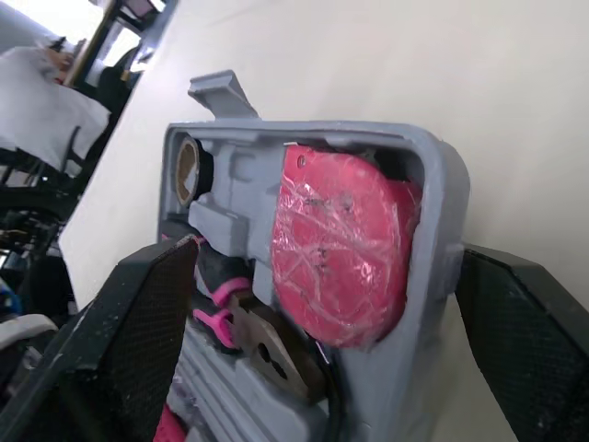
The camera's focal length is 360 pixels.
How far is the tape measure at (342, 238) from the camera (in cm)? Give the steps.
Actual size: about 5.3 cm
Edge pixels: (326, 343), (356, 155)
Apparent size = sqrt((356 - 326)^2 + (343 - 155)^2) = 190 px
Depth = focal length * actual size / apparent size = 360 * 5.3 / 190 = 10.0 cm
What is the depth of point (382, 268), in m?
0.085
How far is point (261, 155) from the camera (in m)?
0.147
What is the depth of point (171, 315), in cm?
8.1
